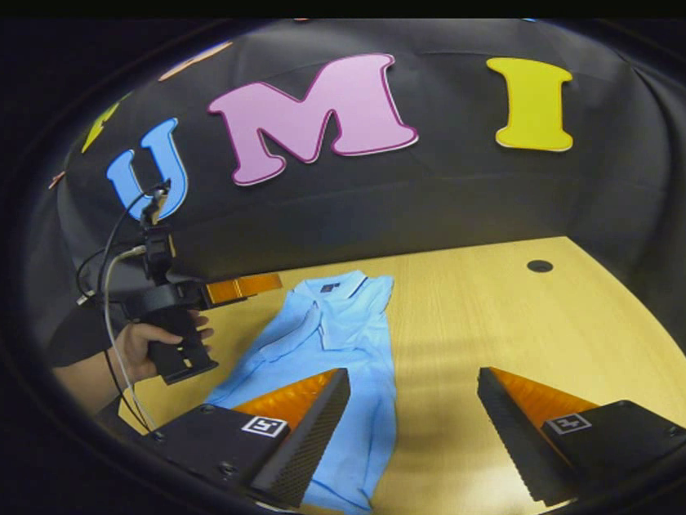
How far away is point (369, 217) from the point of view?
561 millimetres

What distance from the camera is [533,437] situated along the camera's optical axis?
0.042m

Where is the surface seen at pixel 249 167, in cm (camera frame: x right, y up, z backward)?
(-23.0, 23.4, -49.0)

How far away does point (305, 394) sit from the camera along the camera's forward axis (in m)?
0.109

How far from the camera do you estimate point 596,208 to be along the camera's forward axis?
0.344 metres

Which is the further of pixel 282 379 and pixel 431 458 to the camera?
pixel 282 379

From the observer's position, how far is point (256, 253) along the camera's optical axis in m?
0.709

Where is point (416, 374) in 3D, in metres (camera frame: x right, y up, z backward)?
(0.094, -0.182, -0.293)

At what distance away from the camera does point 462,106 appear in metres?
0.322

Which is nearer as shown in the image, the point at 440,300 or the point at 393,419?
the point at 393,419

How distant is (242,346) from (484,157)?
684 mm

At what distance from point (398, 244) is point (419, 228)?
74mm

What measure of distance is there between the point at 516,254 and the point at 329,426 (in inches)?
21.98

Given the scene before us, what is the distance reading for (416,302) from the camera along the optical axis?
1.453ft

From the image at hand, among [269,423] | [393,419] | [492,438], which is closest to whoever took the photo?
[269,423]

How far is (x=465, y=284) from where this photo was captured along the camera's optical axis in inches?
17.27

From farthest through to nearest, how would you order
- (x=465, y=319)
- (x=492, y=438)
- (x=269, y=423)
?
(x=465, y=319), (x=492, y=438), (x=269, y=423)

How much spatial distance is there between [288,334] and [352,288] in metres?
0.185

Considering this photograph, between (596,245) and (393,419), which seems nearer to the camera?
(393,419)

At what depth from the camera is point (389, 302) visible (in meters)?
0.469

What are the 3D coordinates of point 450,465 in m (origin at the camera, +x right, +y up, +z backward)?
(0.092, -0.253, -0.148)

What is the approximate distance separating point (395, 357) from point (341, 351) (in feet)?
0.316

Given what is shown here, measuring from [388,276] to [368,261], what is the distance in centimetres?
13.6
